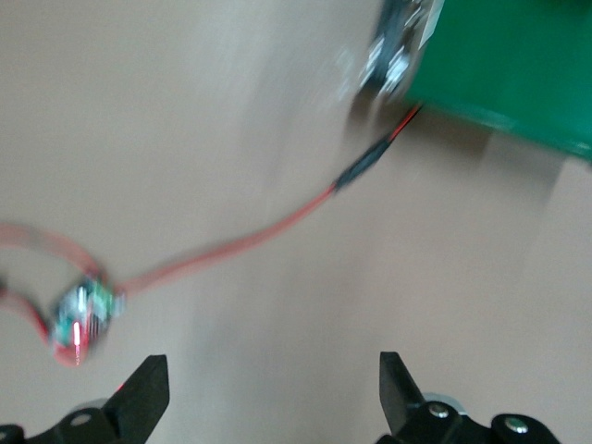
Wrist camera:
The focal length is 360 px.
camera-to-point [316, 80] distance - 27 cm
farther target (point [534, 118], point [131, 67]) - Point [131, 67]
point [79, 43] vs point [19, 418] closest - Point [79, 43]
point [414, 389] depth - 12 cm
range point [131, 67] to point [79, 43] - 4 cm
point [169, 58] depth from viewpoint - 26 cm
